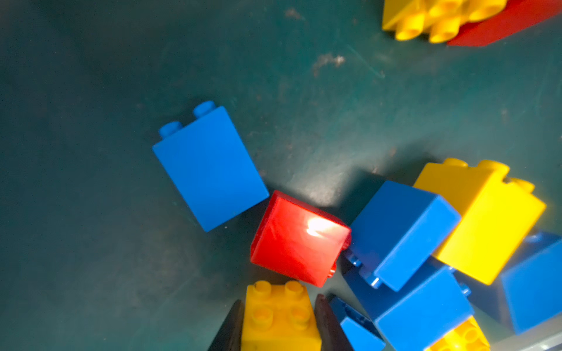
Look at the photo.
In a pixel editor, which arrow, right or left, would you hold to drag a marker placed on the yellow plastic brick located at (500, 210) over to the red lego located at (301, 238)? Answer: Left.
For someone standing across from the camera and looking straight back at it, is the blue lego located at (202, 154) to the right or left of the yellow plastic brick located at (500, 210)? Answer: Right.
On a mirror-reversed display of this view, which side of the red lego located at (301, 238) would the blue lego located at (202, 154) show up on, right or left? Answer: Right.
